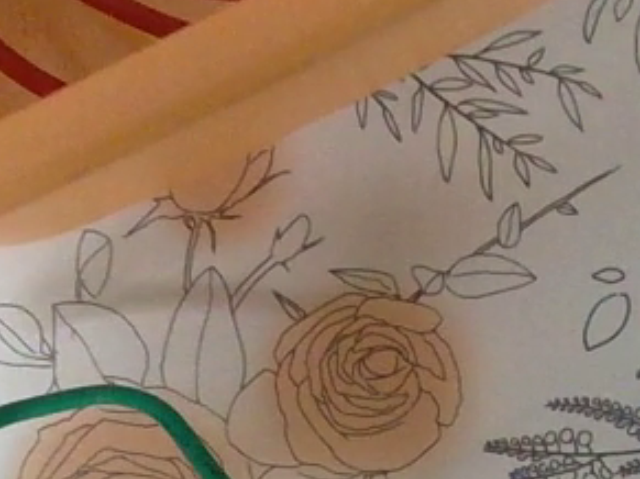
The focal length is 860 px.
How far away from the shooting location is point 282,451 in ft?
0.401

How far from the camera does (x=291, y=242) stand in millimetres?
125

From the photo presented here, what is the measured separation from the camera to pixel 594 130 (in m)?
0.121

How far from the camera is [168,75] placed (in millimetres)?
60

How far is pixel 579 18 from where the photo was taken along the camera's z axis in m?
0.123

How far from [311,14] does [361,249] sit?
0.066 m

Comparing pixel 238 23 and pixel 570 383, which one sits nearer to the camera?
pixel 238 23

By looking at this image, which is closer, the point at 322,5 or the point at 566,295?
the point at 322,5

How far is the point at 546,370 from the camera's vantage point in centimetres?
11.9

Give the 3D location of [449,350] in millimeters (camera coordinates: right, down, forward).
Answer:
(18, 16, 121)

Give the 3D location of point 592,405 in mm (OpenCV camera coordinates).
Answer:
(37, 23, 118)

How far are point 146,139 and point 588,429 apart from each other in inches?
3.18

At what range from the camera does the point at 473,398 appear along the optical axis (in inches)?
4.71

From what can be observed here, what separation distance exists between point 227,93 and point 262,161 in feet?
0.215

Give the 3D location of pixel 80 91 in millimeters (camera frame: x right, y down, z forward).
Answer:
(-17, -11, 61)

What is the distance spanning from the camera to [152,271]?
0.127 m

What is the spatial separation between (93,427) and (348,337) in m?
0.041

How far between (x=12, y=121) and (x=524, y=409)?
0.271 ft

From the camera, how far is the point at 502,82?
0.404 ft

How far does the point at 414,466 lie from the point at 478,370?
16mm

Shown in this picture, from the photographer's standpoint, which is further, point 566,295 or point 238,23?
point 566,295
